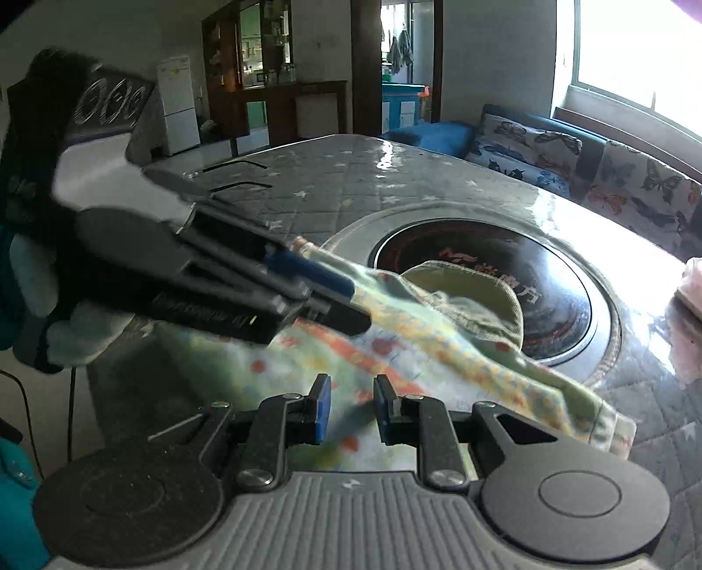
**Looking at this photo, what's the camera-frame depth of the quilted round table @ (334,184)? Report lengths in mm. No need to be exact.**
around 478 millimeters

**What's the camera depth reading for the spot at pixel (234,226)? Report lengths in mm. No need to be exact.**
around 163 millimeters

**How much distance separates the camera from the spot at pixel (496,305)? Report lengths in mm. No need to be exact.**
around 244 millimeters

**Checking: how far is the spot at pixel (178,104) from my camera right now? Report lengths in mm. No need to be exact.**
around 3297 millimeters

